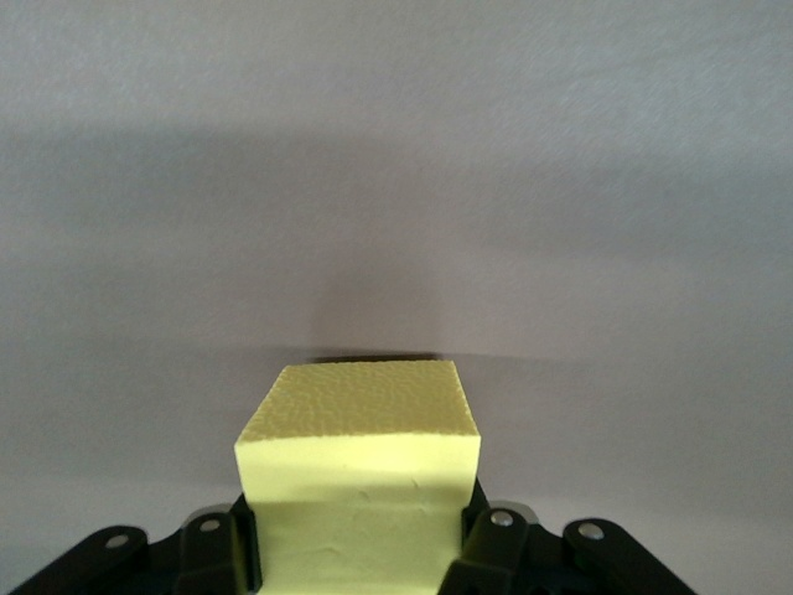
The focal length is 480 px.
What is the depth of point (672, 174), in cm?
16.0
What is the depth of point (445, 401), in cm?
13.8
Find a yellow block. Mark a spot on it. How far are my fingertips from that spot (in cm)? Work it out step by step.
Where the fingertips would meet: pixel (367, 474), depth ≈ 16.4 cm
Yellow block: pixel (359, 453), depth ≈ 11.7 cm
Ahead = object depth - fingertip depth = 11.7 - 16.4 = -4.7 cm
Right of the fingertips ≈ 0.1 cm
Down from the fingertips ≈ -2.2 cm
Distance = √(ahead² + right² + down²) = √((-4.7)² + 0.1² + (-2.2)²) = 5.2 cm
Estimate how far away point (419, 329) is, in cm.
17.7
